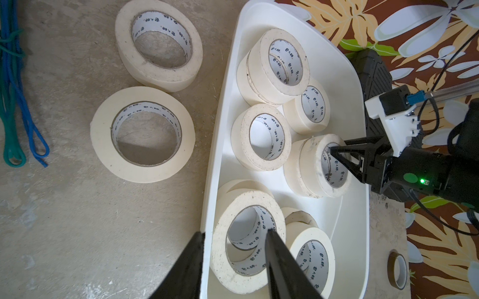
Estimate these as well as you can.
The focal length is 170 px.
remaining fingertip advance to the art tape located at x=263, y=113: 23.3 cm
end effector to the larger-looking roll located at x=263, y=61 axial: 23.5 cm
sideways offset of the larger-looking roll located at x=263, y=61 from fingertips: 4.2 cm to the right
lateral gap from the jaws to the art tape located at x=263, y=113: 4.7 cm to the right
